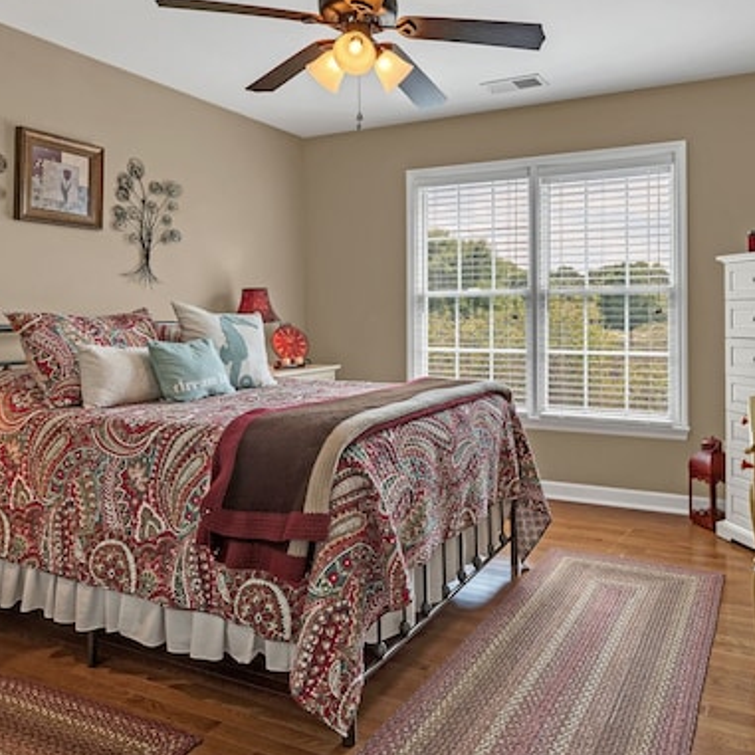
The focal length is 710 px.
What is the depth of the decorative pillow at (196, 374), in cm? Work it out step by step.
Endpoints: (151, 371), (227, 371)
Real size ≈ 32.7 cm
Size in the image = 227 - 151 = 76 px
Depth = focal length * real size / size in the image = 710 * 32.7 / 76 = 305.5 cm
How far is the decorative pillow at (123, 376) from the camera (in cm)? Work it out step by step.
Endpoints: (79, 377), (155, 377)
Real size ≈ 31.1 cm
Size in the image = 155 - 79 = 76 px
Depth = focal length * real size / size in the image = 710 * 31.1 / 76 = 290.5 cm
